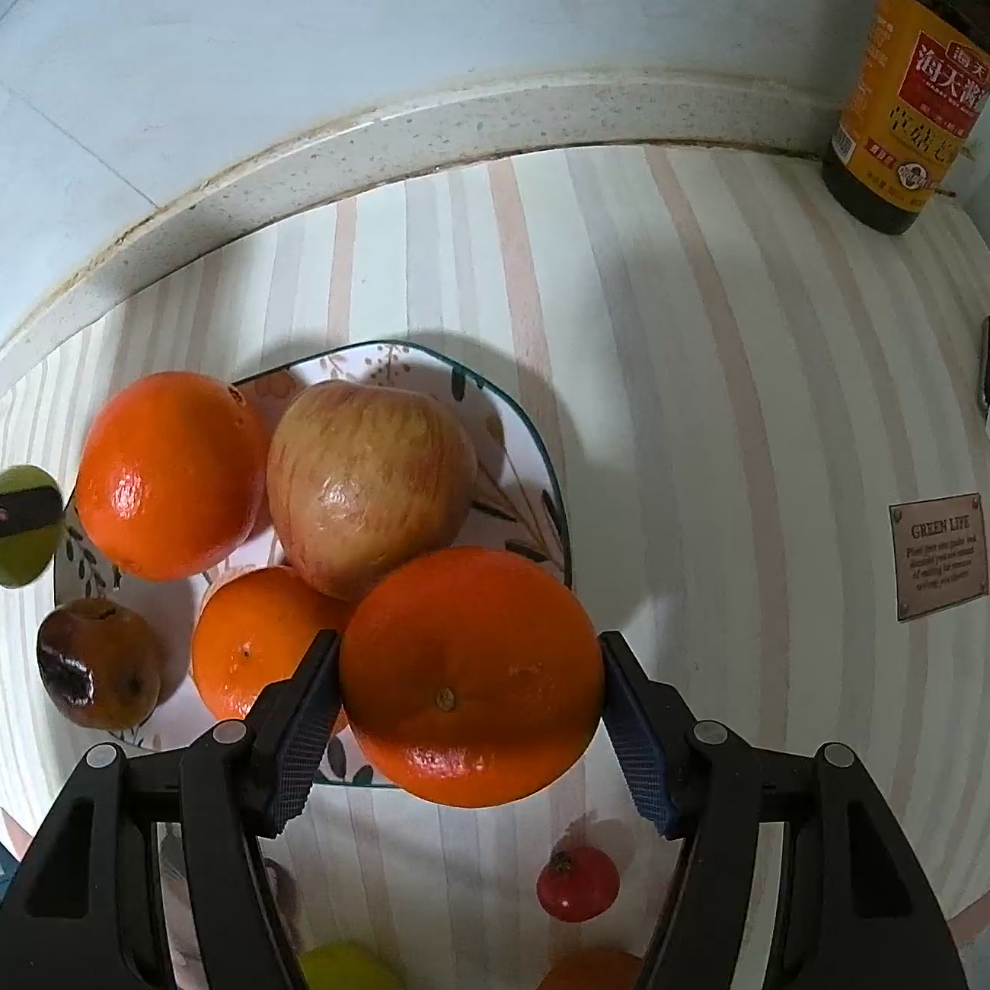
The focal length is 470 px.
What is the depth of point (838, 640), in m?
0.138
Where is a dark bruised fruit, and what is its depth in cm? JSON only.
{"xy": [95, 663], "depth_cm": 13.9}
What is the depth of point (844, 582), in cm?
14.0
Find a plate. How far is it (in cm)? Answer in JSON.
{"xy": [533, 465], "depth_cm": 14.5}
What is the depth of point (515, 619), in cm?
9.3
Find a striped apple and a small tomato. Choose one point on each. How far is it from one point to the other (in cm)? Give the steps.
Striped apple: pixel (369, 484), depth: about 11.4 cm
Small tomato: pixel (579, 884), depth: about 12.6 cm
Offset across the image: about 15.1 cm
Depth offset = 12.6 - 11.4 = 1.2 cm
Straight-line distance = sqrt(offset across the image^2 + depth offset^2) = sqrt(15.1^2 + 1.2^2) = 15.1 cm
